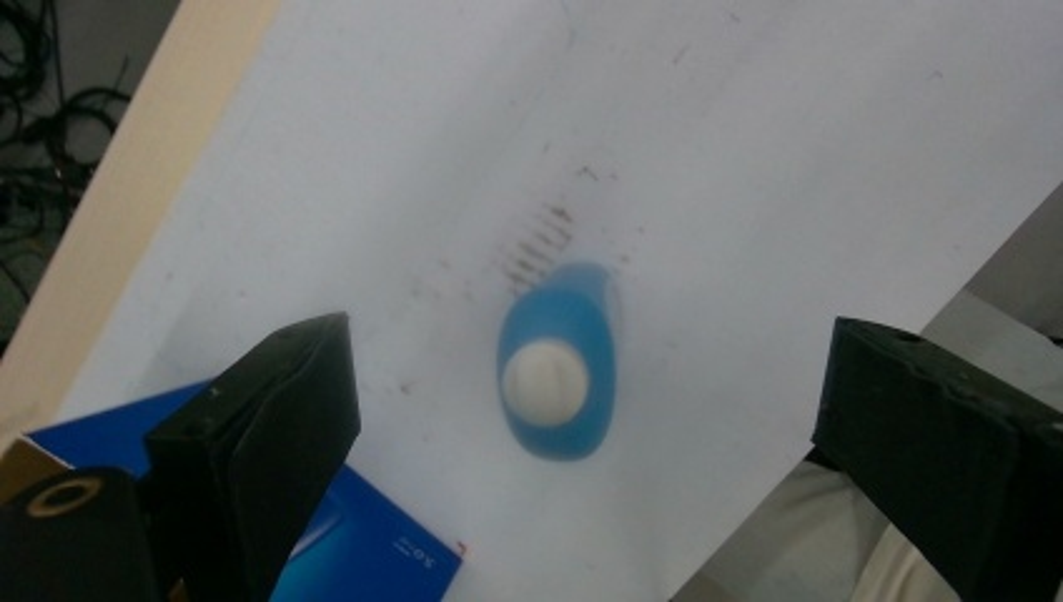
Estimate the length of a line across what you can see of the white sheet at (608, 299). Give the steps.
True size ≈ 62.4 cm
Opposite edges: (124, 299), (946, 299)
Size in the image = 946 - 124 = 822 px
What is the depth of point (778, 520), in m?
0.51
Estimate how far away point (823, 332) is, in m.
0.37
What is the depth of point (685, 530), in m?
0.40
